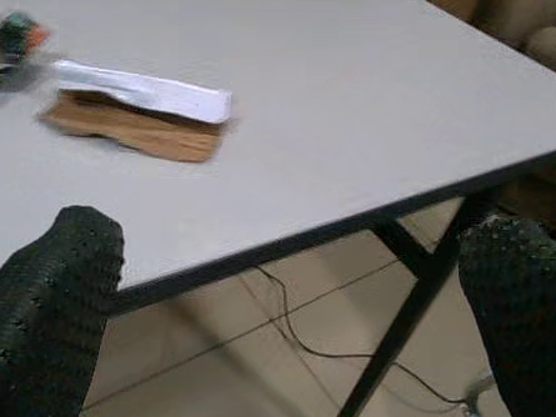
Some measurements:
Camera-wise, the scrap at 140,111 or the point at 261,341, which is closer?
The scrap at 140,111
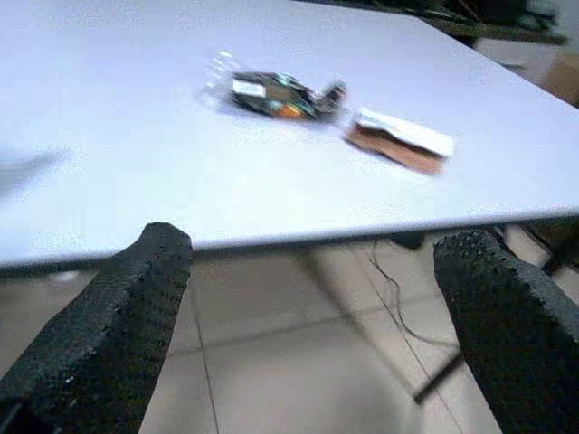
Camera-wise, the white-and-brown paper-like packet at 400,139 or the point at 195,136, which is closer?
The point at 195,136
